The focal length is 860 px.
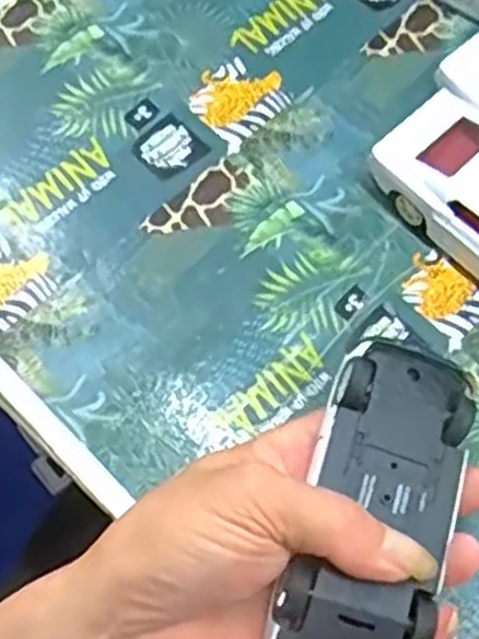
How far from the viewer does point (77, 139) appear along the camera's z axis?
1.370 ft

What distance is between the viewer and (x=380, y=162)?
0.376m

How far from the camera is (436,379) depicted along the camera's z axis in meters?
0.314

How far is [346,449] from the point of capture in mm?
294

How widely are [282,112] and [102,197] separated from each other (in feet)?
0.314

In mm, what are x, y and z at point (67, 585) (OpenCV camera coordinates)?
(-55, 86, 272)

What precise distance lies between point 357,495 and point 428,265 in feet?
0.444

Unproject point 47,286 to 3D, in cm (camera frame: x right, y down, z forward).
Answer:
(-8.4, -1.4, 38.7)

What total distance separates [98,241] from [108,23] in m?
0.123

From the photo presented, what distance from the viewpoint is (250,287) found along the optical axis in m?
0.384

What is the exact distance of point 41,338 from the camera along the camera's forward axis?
0.376m

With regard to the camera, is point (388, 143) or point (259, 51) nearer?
point (388, 143)

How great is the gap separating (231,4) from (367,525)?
0.949 feet

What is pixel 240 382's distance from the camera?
36.5 centimetres

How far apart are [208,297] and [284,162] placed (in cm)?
7.8

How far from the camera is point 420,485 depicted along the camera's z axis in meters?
0.293

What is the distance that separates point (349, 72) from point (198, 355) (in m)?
0.164

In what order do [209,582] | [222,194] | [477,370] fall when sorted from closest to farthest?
[209,582], [477,370], [222,194]

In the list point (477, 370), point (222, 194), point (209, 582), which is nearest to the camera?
point (209, 582)

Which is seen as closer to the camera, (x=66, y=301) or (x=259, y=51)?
(x=66, y=301)

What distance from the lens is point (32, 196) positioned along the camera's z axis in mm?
405

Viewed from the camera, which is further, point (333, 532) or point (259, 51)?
point (259, 51)

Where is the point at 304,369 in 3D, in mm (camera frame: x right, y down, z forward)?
(28, 22, 366)
